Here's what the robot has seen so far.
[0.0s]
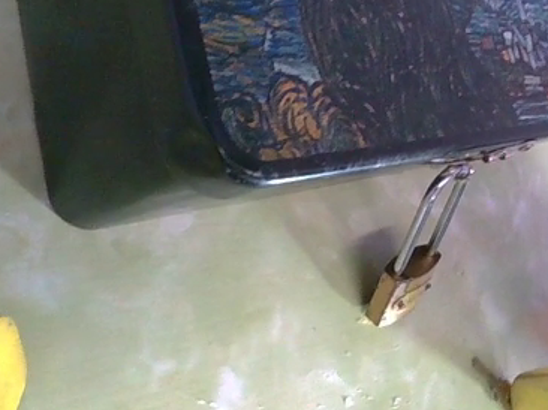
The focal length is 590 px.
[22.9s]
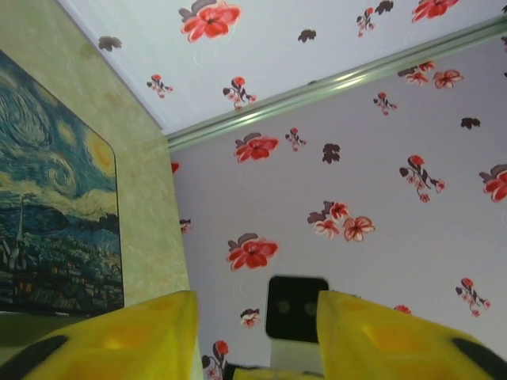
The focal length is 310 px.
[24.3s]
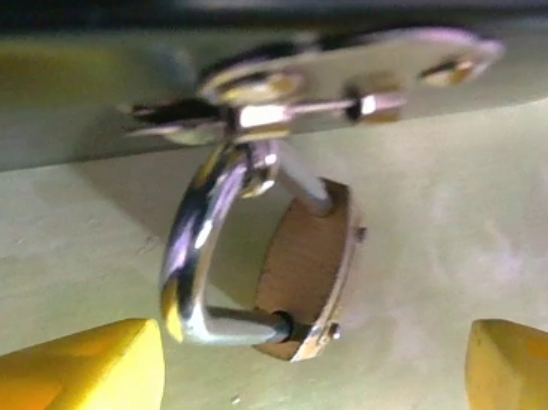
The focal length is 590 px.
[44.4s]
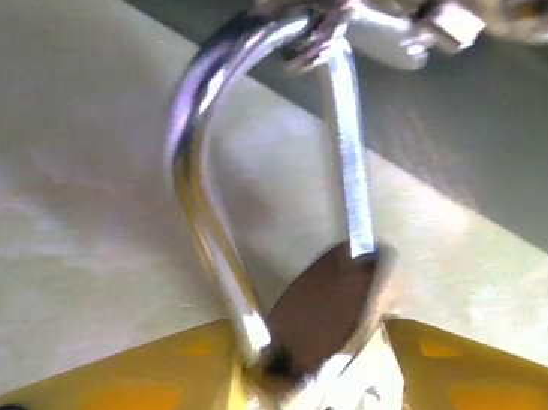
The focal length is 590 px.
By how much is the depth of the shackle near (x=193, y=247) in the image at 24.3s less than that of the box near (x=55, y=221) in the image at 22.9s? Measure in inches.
5.3
